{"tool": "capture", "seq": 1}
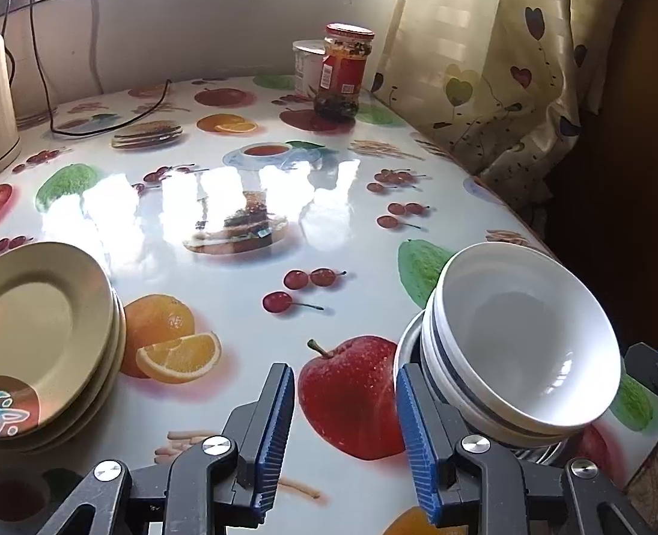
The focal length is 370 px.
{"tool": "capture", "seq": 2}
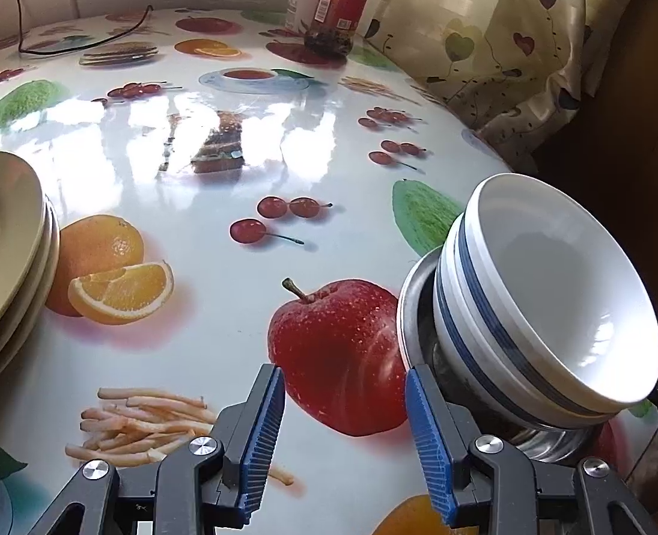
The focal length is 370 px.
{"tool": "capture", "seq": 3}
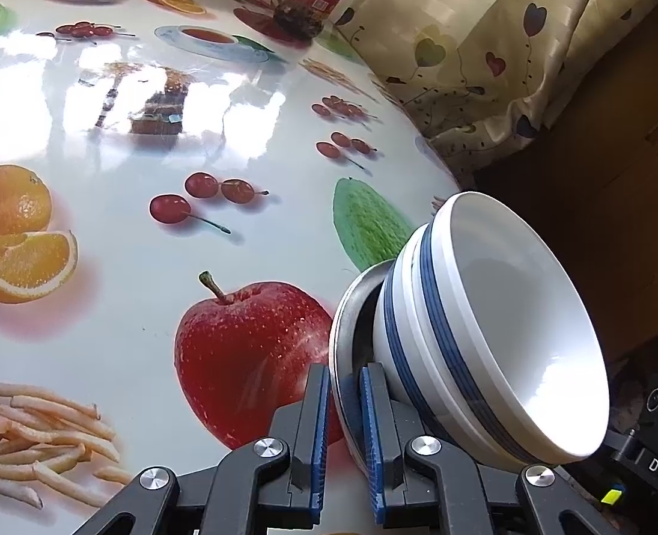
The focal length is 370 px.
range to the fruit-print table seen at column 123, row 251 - 0.140 m.
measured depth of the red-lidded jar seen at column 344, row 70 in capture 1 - 0.441 m.
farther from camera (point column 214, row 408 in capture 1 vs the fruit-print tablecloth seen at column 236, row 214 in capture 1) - The fruit-print tablecloth seen at column 236, row 214 in capture 1.
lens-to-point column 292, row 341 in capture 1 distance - 0.234 m.
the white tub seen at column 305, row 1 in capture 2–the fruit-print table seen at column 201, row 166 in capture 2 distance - 0.356 m.
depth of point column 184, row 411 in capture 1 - 0.188 m.
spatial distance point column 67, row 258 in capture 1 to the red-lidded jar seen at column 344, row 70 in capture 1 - 0.397 m.
